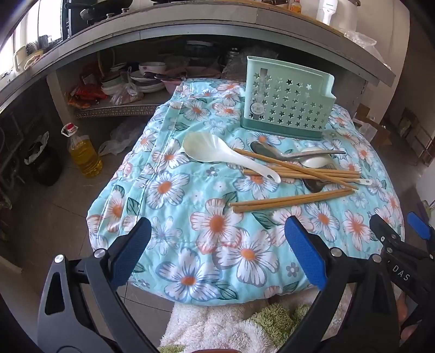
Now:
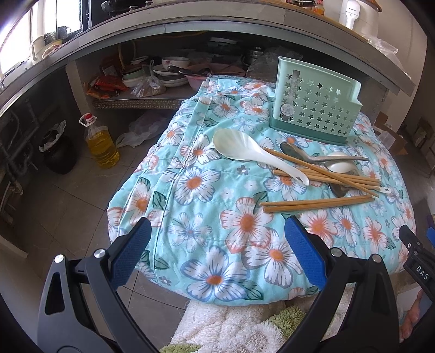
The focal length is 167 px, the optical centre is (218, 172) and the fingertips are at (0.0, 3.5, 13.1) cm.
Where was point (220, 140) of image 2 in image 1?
[190, 143]
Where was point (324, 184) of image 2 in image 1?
[298, 180]
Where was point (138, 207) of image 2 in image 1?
[114, 214]
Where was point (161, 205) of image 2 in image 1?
[134, 211]
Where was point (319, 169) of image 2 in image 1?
[292, 165]
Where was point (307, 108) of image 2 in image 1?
[277, 106]
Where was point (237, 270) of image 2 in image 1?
[209, 270]
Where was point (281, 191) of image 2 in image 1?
[251, 190]
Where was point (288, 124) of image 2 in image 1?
[260, 123]
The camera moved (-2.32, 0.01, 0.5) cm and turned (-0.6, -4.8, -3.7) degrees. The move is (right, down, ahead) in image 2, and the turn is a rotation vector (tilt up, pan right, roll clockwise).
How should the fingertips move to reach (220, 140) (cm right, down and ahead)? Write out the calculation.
Match in image 1: (190, 143)
Lens distortion: small
With the camera's turn undone = (190, 143) rotated by (0.6, 4.8, 3.7) degrees = (206, 140)
Disparity in x = 206 − 220 = -14 px
Pixels from centre = 206 − 218 = -12 px
Depth = (focal length × move right − pixels from centre × move ahead) / disparity = (167 × (-2.32) − (-12) × 0.5) / (-14) = (-387.44 − (-6)) / (-14) = -381.44 / (-14) = 27.2 cm
Right of the camera ≈ 0.3 cm
Down from the camera ≈ -5.4 cm
From the fingertips = (right, down, depth) − fingertips = (0.3, -5.4, 27.2) − (0.0, 3.5, 13.1) = (0.3, -8.9, 14.1) cm
Between the fingers? no
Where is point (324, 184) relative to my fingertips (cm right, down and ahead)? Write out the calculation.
Match in image 1: (298, 180)
Lens distortion: too large to triangulate
Estimated depth ≈ 22.9 cm
Right of the camera ≈ 16.9 cm
Down from the camera ≈ 1.9 cm
From the fingertips = (right, down, depth) − fingertips = (16.9, 1.9, 22.9) − (0.0, 3.5, 13.1) = (16.9, -1.6, 9.8) cm
Between the fingers? no
